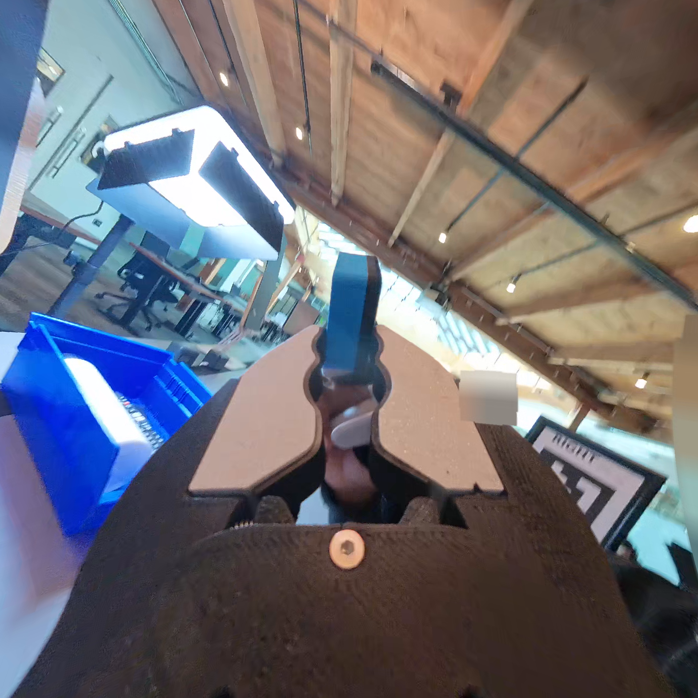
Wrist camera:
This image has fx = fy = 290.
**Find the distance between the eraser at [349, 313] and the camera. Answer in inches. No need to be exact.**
It's 5 inches away.

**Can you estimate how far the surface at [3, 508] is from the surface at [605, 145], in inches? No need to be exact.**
That's roughly 135 inches.

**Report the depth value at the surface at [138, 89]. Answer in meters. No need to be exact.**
Estimated at 4.35 meters.

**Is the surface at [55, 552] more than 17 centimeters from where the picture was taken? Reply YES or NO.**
YES

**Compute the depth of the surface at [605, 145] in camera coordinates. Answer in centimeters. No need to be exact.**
The depth is 221 centimeters.

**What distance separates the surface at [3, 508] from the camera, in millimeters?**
Estimated at 264 millimeters.

